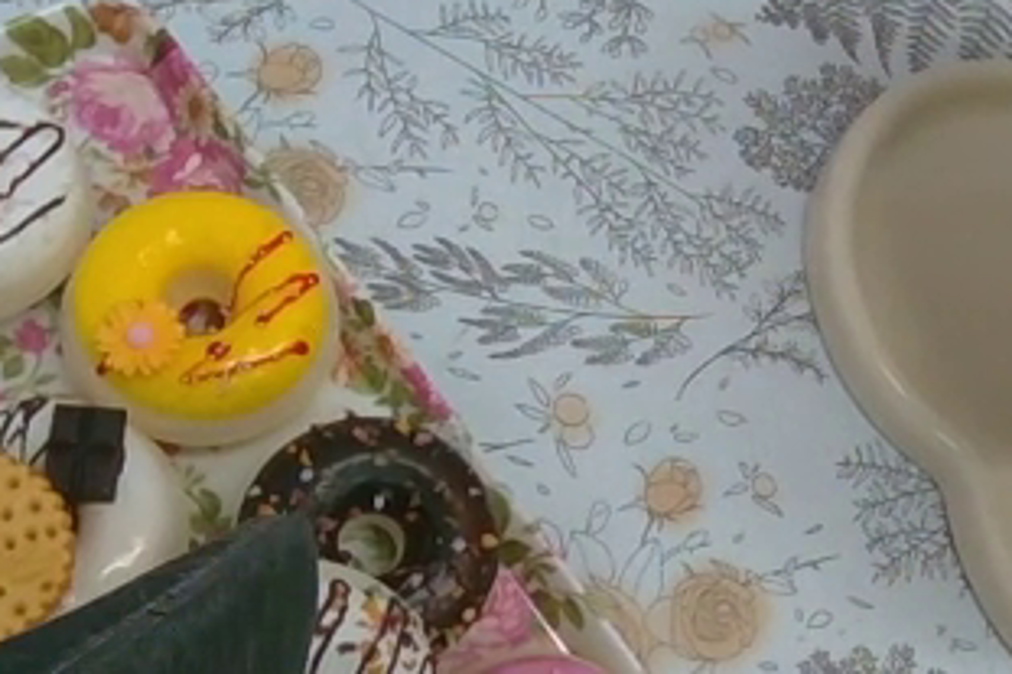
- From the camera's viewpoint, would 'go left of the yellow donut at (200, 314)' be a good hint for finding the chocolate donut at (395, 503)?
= no
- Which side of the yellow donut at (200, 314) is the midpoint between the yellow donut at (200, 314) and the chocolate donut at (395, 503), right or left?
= right
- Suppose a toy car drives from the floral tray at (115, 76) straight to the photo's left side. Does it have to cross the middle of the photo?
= no
